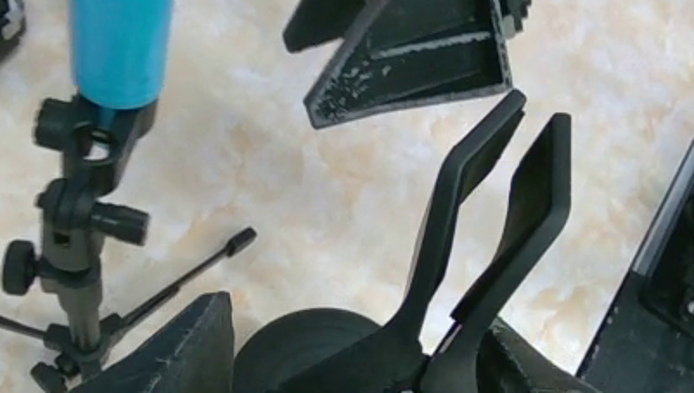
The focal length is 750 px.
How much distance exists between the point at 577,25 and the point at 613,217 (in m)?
0.181

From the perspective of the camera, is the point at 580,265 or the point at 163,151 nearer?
the point at 163,151

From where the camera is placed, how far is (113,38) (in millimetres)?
235

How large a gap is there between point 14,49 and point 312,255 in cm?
23.8

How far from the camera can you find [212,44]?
0.537 metres

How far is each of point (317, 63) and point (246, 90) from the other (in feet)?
0.199

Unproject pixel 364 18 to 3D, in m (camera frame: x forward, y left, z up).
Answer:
(0.285, -0.006, 0.067)

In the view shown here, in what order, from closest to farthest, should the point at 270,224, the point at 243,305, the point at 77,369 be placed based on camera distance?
the point at 77,369 < the point at 243,305 < the point at 270,224

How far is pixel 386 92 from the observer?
0.299m

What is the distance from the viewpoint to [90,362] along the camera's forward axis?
0.376m

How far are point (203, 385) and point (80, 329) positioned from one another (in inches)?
9.95

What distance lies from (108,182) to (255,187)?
241 mm

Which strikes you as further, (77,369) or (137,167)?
(137,167)

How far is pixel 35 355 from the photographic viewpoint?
413 millimetres

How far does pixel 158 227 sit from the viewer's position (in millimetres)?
466

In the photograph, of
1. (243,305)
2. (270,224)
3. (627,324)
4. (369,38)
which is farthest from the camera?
(627,324)

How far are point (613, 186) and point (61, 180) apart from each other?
44.9 cm

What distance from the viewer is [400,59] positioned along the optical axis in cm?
29.2

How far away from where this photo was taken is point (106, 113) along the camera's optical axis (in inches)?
10.22

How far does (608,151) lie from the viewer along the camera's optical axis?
0.596 metres

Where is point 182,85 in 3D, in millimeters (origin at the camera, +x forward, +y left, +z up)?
(516, 113, 76)

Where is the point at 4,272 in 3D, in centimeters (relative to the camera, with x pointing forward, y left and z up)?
(28.4, 13.2, -2.9)

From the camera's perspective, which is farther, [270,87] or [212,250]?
[270,87]
